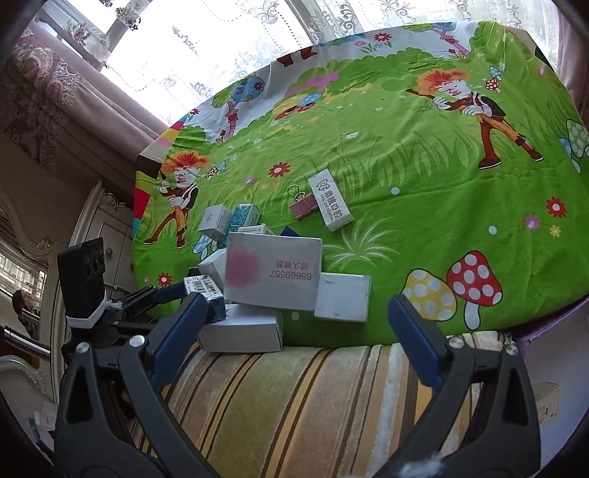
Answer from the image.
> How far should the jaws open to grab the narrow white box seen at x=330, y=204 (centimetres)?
approximately 3 cm
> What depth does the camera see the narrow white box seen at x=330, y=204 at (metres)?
approximately 0.26 m
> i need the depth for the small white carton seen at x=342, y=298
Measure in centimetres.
approximately 18 cm
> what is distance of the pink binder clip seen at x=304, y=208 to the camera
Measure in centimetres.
approximately 28 cm
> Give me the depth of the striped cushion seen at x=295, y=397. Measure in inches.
approximately 5 in
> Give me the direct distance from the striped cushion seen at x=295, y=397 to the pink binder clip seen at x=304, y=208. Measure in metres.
approximately 0.21 m
